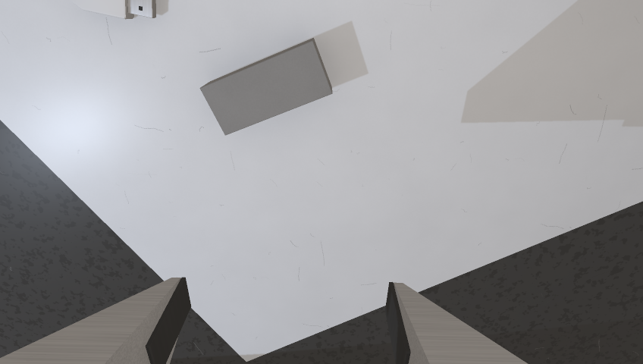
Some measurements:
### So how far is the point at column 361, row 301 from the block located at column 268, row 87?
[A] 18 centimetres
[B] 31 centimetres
[A]

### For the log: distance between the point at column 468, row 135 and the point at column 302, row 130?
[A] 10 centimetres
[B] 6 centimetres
[A]

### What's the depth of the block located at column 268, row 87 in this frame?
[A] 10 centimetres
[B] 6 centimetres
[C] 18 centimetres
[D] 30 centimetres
[C]

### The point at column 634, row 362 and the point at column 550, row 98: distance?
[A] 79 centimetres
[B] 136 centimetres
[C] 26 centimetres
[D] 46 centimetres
[C]

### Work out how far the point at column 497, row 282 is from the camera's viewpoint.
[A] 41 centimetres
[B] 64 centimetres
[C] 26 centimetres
[C]

